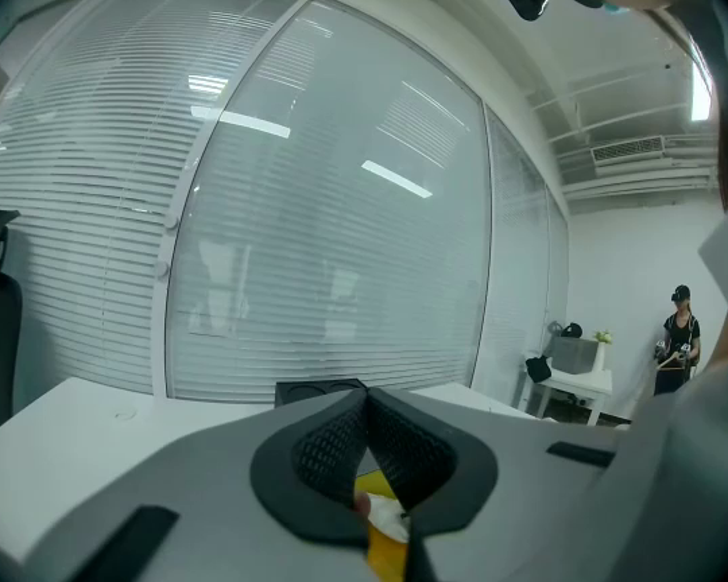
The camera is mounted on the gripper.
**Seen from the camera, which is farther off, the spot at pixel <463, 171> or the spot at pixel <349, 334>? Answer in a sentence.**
Between the spot at pixel <463, 171> and the spot at pixel <349, 334>, the one lying at greater depth is the spot at pixel <463, 171>.

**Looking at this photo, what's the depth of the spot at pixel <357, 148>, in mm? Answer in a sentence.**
From where the picture was taken, the spot at pixel <357, 148> is about 515 mm away.

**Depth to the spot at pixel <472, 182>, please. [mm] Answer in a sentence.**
As far as I can tell, the spot at pixel <472, 182> is 766 mm from the camera.

